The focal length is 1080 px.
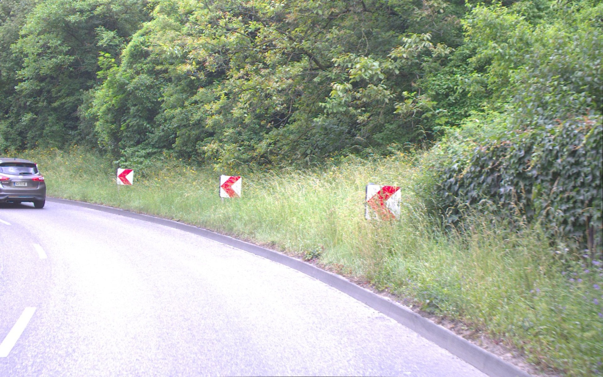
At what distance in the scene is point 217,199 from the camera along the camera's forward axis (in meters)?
25.5

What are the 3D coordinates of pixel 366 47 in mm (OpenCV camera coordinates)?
(1536, -3121, 24692)

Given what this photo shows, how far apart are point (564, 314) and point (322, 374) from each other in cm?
184

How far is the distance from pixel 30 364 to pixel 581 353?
4.19m

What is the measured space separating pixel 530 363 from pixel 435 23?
58.7 feet

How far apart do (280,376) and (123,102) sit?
32.0 m

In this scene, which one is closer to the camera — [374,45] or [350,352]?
[350,352]

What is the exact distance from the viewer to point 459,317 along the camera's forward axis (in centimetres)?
939

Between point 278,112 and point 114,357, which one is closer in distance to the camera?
point 114,357

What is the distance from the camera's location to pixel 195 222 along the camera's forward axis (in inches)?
987

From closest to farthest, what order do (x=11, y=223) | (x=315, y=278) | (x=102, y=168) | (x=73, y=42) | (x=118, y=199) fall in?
(x=315, y=278)
(x=11, y=223)
(x=118, y=199)
(x=102, y=168)
(x=73, y=42)

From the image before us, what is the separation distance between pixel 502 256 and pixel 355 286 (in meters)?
3.11

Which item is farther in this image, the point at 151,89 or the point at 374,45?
the point at 151,89

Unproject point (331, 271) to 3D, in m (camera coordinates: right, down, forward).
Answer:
(0.43, 1.16, 14.56)

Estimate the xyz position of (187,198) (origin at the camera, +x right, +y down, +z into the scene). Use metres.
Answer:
(-2.88, 0.35, 27.81)

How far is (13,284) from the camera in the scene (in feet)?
45.3

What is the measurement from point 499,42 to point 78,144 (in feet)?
105

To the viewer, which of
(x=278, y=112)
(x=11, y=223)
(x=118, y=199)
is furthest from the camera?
(x=118, y=199)

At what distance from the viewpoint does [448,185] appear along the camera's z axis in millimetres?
13532

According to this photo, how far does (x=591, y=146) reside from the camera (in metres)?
9.68

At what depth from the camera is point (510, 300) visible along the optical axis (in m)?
9.13

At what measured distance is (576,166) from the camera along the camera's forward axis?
32.6 feet

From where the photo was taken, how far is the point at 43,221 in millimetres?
27059
